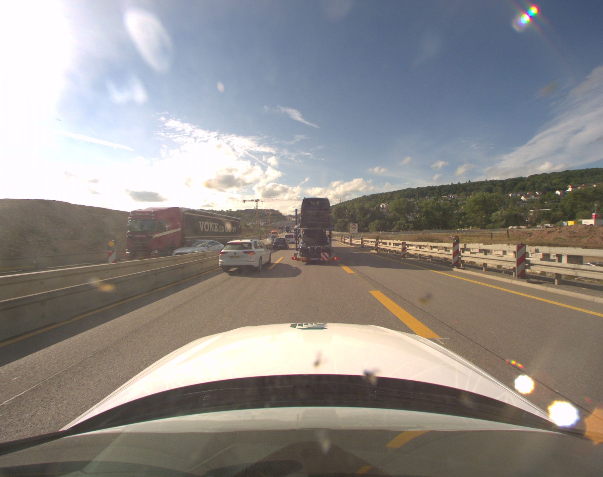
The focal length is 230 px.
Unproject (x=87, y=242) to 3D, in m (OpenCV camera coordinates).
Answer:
(-18.80, 0.44, 19.41)

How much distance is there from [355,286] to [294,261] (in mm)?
7621

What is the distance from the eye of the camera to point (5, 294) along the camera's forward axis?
4.56 m

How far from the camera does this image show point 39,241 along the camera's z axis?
16361mm

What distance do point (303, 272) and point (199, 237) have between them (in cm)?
1435

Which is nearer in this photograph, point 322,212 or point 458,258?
point 458,258

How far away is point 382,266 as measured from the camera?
1144 cm

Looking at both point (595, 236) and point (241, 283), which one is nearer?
point (241, 283)

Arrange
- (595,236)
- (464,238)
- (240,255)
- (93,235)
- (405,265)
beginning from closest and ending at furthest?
(240,255), (405,265), (93,235), (595,236), (464,238)

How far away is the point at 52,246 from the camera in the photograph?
16.6 meters

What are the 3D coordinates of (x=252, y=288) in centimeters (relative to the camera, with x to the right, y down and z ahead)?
(-162, 153, 686)

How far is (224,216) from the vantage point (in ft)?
85.0

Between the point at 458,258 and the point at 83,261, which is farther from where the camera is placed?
the point at 83,261

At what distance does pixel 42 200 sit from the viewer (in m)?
20.8

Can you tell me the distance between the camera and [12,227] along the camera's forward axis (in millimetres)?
15790

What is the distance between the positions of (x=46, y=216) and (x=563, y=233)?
98.3 meters

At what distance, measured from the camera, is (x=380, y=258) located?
617 inches

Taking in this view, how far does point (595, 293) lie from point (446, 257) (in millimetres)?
5804

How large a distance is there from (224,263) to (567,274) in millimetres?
10883

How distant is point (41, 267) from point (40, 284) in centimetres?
1075

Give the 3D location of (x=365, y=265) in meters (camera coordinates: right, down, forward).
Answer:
(3.21, 1.49, 12.18)

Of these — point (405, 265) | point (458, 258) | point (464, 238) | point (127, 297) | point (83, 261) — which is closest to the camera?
point (127, 297)

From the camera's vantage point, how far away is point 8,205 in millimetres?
17846
